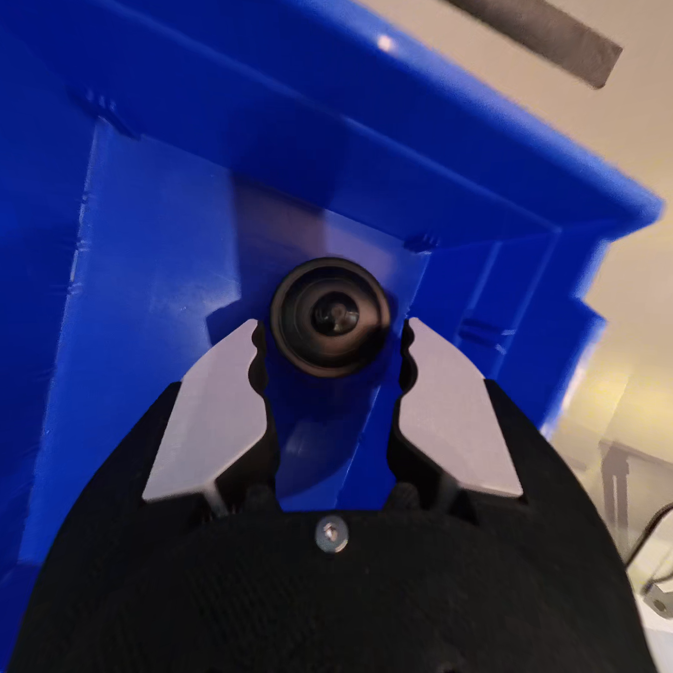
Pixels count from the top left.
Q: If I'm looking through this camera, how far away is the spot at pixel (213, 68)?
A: 80 mm
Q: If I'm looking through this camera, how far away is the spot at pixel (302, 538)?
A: 49 mm
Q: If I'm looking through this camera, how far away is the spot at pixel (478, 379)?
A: 92 mm
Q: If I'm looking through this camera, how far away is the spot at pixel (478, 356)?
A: 122 mm
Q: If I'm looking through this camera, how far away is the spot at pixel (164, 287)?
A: 155 mm
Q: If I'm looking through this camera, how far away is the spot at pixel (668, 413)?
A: 291 mm
